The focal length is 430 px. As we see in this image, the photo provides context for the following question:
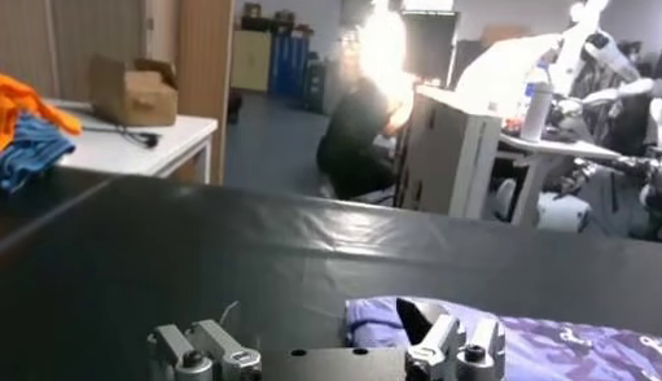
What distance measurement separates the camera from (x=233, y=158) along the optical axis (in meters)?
3.785

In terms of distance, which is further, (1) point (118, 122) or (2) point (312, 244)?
(1) point (118, 122)

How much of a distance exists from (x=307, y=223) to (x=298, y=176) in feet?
9.636

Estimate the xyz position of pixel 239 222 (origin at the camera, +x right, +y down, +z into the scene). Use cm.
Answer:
(-13.0, 4.5, 59.0)

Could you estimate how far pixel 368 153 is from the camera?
9.222ft

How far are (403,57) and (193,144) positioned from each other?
1.640 metres

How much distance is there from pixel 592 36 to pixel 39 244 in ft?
10.219

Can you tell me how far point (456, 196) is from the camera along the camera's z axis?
1.457 metres

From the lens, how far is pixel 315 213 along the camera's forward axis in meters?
0.655

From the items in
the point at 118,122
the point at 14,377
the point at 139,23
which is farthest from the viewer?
the point at 139,23

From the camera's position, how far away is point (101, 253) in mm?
465

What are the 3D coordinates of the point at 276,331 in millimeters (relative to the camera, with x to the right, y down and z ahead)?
(-50, 129, 383)

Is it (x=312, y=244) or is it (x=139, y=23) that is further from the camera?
(x=139, y=23)

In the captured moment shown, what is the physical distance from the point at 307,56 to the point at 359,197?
15.078 feet

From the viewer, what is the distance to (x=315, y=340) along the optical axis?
1.244 feet

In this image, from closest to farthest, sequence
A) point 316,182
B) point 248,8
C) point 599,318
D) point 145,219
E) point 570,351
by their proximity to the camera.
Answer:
point 570,351, point 599,318, point 145,219, point 316,182, point 248,8

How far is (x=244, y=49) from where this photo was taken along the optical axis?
7056 millimetres

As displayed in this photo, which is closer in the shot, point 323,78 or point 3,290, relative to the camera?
point 3,290

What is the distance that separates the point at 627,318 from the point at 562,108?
2.475 metres

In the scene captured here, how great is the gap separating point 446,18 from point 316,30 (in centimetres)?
496.7

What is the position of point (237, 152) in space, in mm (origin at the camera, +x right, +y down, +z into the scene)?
(-881, -357, 3976)

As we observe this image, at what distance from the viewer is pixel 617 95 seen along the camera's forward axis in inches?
102.93

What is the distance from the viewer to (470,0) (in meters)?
6.846
